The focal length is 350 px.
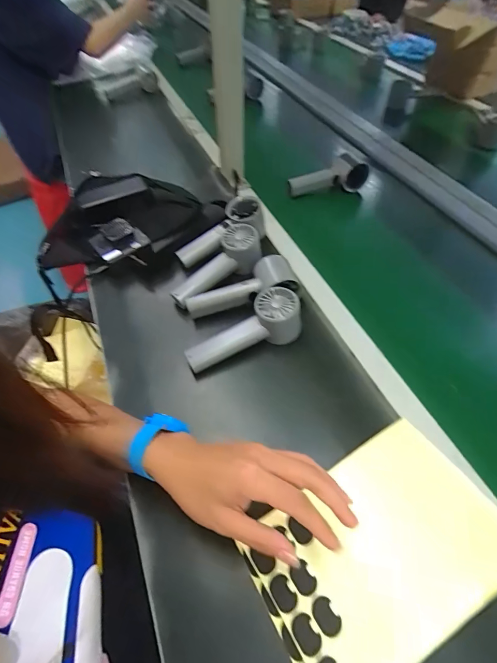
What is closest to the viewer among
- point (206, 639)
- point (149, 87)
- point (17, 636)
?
point (17, 636)

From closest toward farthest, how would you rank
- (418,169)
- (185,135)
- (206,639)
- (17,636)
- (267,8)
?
(17,636) < (206,639) < (418,169) < (185,135) < (267,8)

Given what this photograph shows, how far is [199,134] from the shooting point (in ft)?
2.790

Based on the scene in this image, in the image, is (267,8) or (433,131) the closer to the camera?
(433,131)

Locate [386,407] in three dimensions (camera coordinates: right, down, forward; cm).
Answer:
(15.8, 8.8, 39.7)

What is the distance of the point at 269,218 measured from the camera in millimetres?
614

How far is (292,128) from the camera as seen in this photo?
41.71 inches

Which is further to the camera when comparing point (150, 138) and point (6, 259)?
point (6, 259)

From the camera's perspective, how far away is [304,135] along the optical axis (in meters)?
1.005

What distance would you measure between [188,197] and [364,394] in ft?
1.523

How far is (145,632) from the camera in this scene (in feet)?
1.175

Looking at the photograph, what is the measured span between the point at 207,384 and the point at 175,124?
78.2 centimetres

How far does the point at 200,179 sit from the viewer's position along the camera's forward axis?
733 mm

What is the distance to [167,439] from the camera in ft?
1.004

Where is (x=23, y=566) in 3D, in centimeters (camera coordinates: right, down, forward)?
(-14.0, 14.5, 21.4)

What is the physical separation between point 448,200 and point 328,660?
2.451 feet

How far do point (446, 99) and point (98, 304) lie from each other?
1.016 metres

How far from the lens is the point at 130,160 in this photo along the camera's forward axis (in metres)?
0.964

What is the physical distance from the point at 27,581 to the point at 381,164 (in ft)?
3.006

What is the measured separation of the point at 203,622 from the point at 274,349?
0.957 ft

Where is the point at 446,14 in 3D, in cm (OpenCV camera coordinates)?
(51.5, -82.8, 90.3)

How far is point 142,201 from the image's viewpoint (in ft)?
2.074

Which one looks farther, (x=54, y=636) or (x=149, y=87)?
(x=149, y=87)
